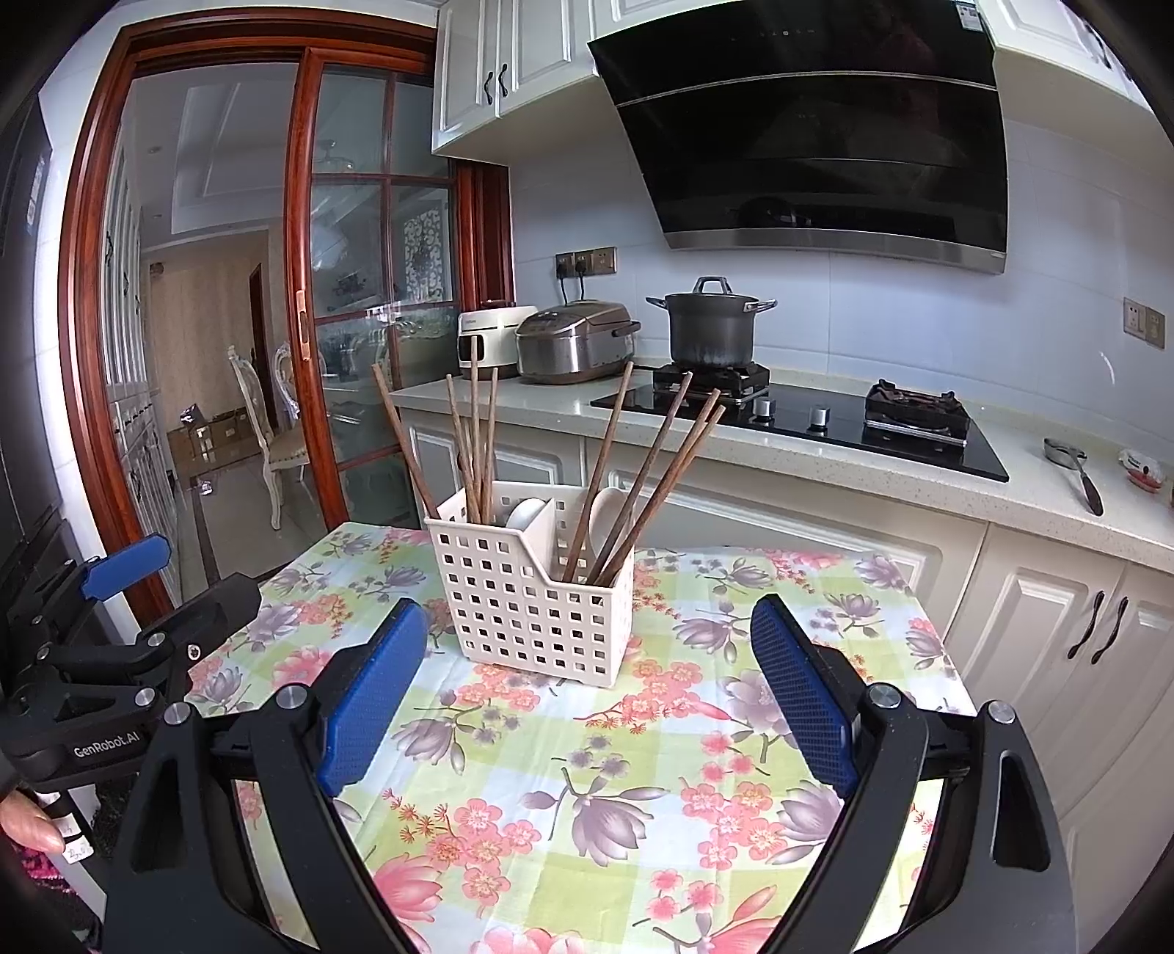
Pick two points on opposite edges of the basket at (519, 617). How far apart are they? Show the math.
Physical span: about 16.0 cm
Edges: (521, 668), (534, 484)
Span in the image = sqrt((534 - 521)^2 + (668 - 484)^2) = 184 px
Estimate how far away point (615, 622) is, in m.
0.330
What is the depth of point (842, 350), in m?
1.011
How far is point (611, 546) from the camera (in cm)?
35.2
